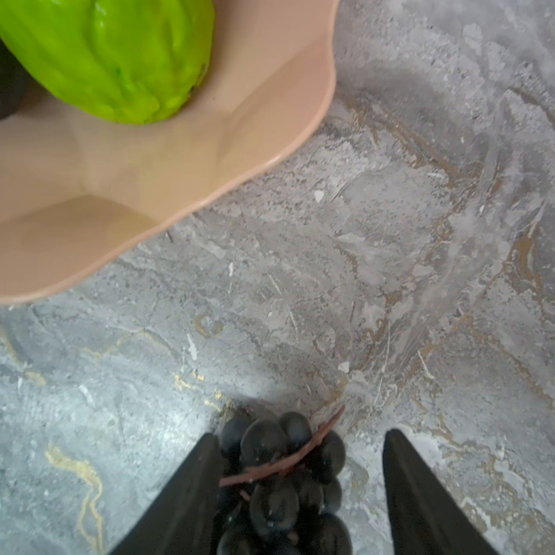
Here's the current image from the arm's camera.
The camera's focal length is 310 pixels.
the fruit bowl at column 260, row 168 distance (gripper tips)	0.08 m
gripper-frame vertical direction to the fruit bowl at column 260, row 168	up
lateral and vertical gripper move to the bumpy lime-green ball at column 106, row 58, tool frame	left by 0.06 m, up by 0.10 m
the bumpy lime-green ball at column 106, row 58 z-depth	0.10 m
